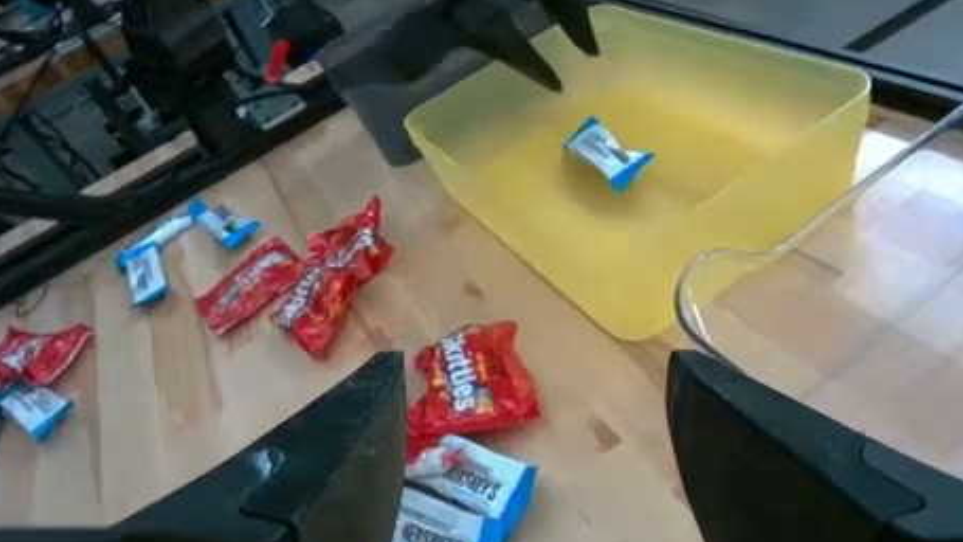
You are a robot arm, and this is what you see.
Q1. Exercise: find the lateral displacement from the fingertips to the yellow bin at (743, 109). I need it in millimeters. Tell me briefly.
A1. Just about 154 millimetres to the right.

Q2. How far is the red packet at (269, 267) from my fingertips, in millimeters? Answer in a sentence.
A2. The red packet at (269, 267) is 408 millimetres away.

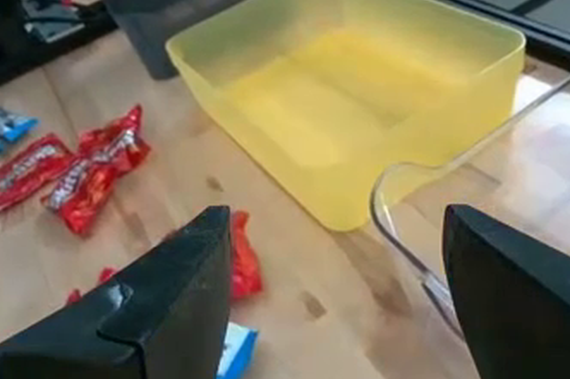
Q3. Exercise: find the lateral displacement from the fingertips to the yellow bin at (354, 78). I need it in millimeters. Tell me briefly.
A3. Just about 35 millimetres to the right.

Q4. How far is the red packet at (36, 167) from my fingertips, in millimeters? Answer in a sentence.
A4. The red packet at (36, 167) is 415 millimetres away.

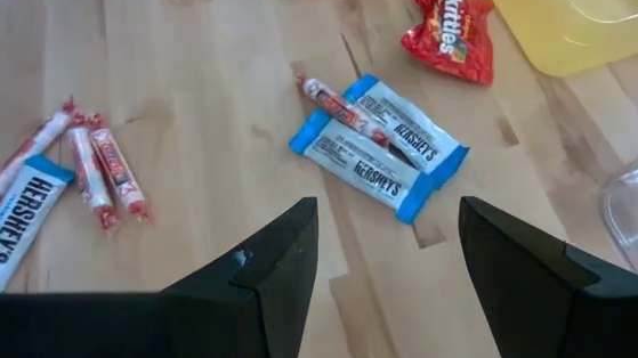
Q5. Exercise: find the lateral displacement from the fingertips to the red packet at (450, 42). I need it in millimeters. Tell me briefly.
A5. Just about 50 millimetres to the right.

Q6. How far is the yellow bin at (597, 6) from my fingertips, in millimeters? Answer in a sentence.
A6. The yellow bin is 282 millimetres away.

